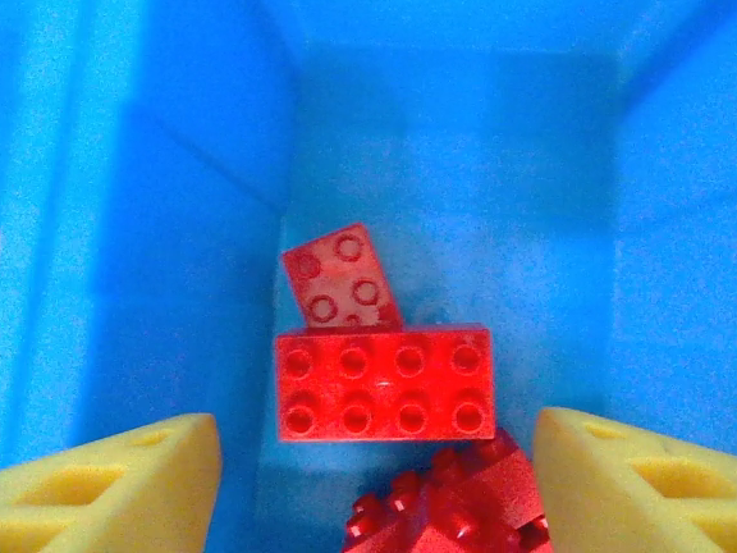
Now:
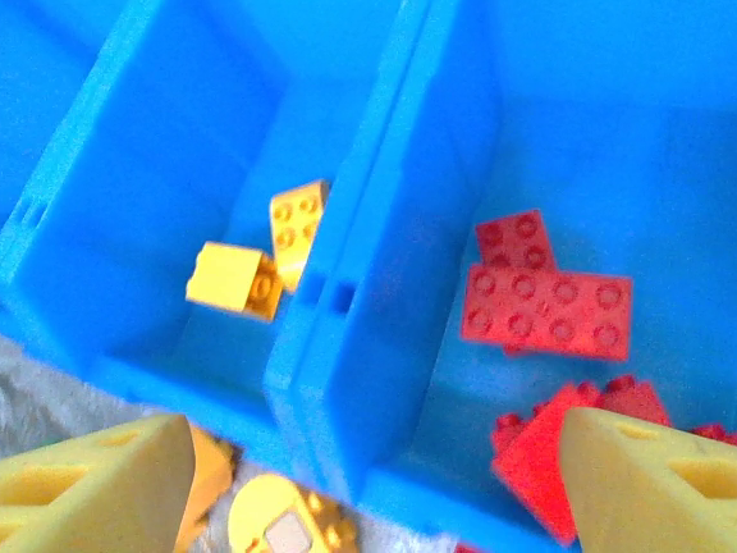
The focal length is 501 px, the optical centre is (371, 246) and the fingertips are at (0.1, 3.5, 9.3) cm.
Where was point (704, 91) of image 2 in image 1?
[536, 32]
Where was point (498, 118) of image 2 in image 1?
[290, 85]
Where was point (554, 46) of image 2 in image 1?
out of view
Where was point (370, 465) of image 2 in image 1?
out of view
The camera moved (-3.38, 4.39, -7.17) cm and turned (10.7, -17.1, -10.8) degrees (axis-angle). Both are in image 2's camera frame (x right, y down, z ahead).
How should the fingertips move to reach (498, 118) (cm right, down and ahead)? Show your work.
Match in image 1: (290, 85)
Lens distortion: small
Without the rotation = (290, 85) rotated by (-10.7, 17.1, 10.8) degrees = (462, 185)
Disparity in y = 185 - 118 = 67 px
Pixels from centre = 185 - 246 = -61 px
Depth = (focal length × move down - pixels from centre × move ahead) / disparity = (501 × 4.39 - (-61) × (-7.17)) / 67 = (2199.39 - 437.37) / 67 = 1762.02 / 67 = 26.3 cm
Right of the camera = (x - centre x) × depth / focal length = (498 - 371) × 26.3 / 501 = 6.7 cm
Down from the camera = (y - centre y) × depth / focal length = (118 - 246) × 26.3 / 501 = -6.7 cm
Offset = (right, down, depth) - fingertips = (6.7, -6.7, 26.3) - (0.1, 3.5, 9.3) = (6.6, -10.2, 17.0) cm
Would the fingertips close on that exact spot? no
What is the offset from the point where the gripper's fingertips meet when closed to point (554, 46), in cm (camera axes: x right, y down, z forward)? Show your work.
Match in image 1: out of view, so can't triangulate
Depth by eye ≈ 24.1 cm
Right of the camera = (x - centre x) × depth / focal length = (554 - 371) × 24.1 / 501 = 8.8 cm
Down from the camera = (y - centre y) × depth / focal length = (46 - 246) × 24.1 / 501 = -9.6 cm
Offset = (right, down, depth) - fingertips = (8.8, -9.6, 24.1) - (0.1, 3.5, 9.3) = (8.7, -13.1, 14.8) cm
Would the fingertips close on that exact spot? no
